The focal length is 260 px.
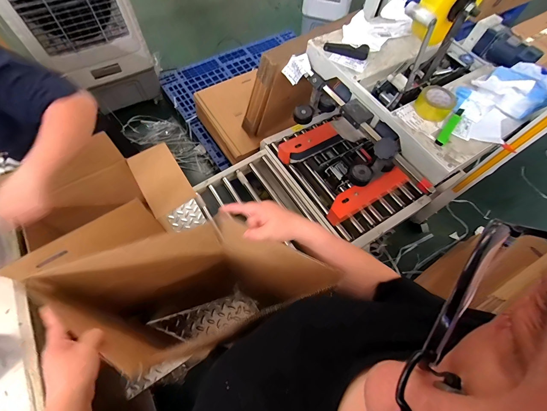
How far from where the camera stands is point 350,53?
0.938 m

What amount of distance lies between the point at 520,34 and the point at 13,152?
1.985 metres

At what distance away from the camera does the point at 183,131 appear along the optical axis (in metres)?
1.941

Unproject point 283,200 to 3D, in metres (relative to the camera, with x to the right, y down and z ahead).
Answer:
(0.052, -0.027, 1.354)

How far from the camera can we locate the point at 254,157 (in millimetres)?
1320

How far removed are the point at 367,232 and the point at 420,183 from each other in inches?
15.03

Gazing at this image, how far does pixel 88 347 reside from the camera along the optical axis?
369 millimetres

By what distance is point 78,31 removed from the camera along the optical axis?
1.386 metres

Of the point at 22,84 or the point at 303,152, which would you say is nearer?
the point at 22,84

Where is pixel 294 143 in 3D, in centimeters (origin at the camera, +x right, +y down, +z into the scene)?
(9.6, -28.9, 122.1)

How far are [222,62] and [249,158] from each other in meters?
1.262

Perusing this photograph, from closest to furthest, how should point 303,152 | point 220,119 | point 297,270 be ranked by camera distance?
point 297,270 < point 303,152 < point 220,119

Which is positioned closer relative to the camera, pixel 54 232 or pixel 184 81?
pixel 54 232

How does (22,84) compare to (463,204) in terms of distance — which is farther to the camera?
(463,204)

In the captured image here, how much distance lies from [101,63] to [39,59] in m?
0.291

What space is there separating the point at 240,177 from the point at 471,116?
90.7 centimetres

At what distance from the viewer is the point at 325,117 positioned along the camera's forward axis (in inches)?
57.16

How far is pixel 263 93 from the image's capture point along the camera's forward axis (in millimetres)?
1214

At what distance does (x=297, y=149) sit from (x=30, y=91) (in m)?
0.929

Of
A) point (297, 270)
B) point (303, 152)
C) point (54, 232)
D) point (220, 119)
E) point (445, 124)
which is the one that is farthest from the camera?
point (220, 119)

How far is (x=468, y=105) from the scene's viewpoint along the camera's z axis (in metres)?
0.812

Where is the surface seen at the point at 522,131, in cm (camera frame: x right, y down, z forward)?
(71.1, -21.1, 75.0)

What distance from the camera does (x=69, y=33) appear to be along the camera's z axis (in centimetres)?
137.2
